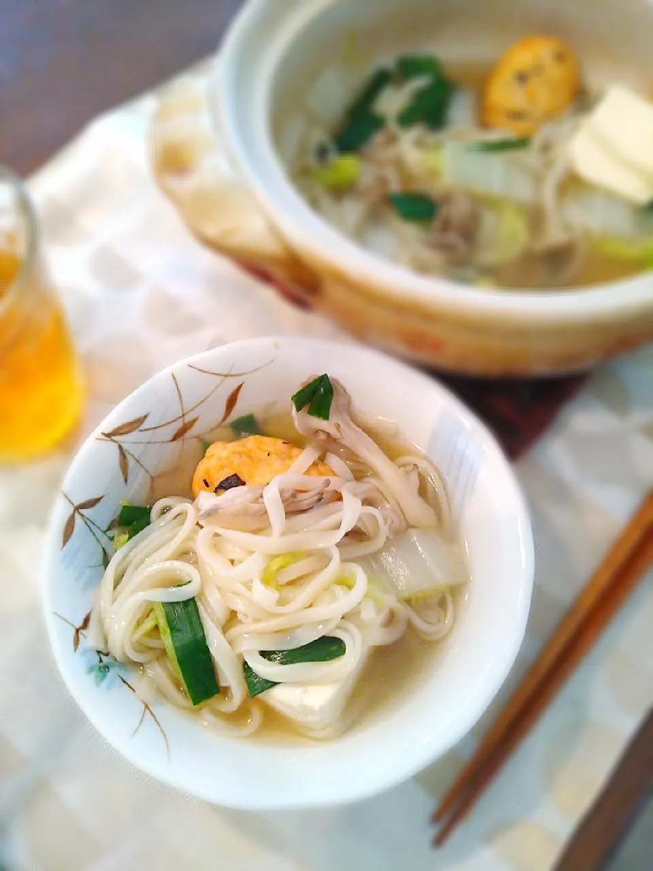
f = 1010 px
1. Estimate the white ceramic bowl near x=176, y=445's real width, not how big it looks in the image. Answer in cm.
About 15.5cm, judging by the image.
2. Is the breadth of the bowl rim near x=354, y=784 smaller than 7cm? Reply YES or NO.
NO
